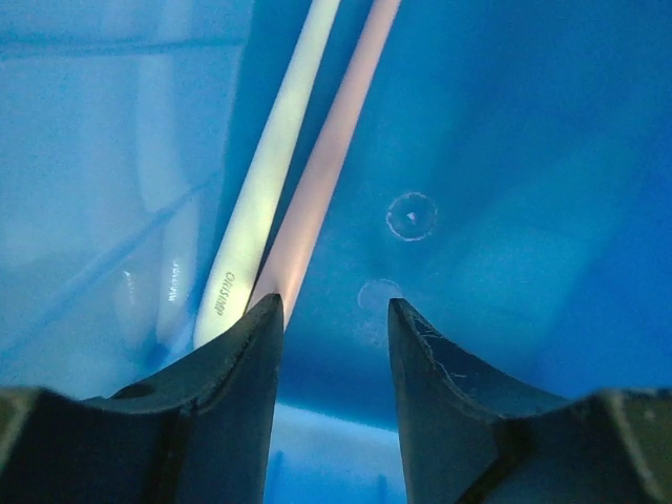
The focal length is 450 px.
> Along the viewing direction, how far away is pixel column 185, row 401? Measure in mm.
67 millimeters.
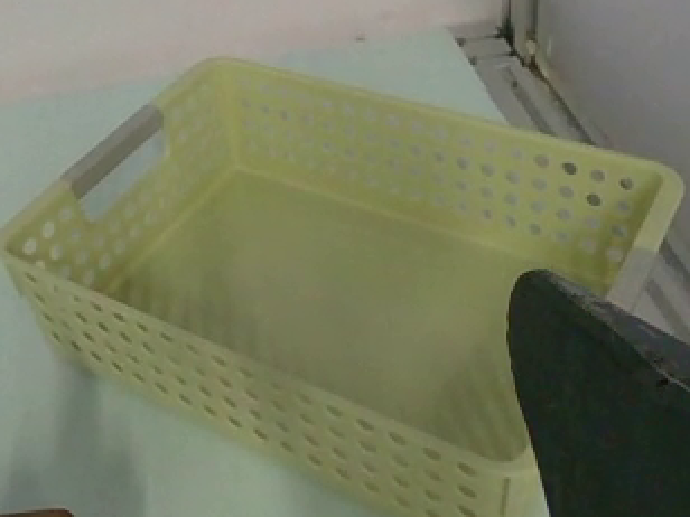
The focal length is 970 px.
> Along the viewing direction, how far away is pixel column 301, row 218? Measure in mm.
604 millimeters.
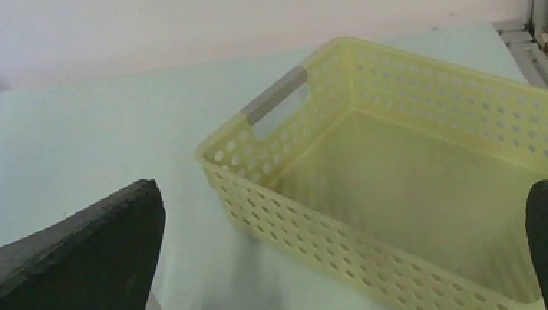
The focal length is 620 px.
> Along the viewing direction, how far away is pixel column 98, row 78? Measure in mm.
819 millimeters.
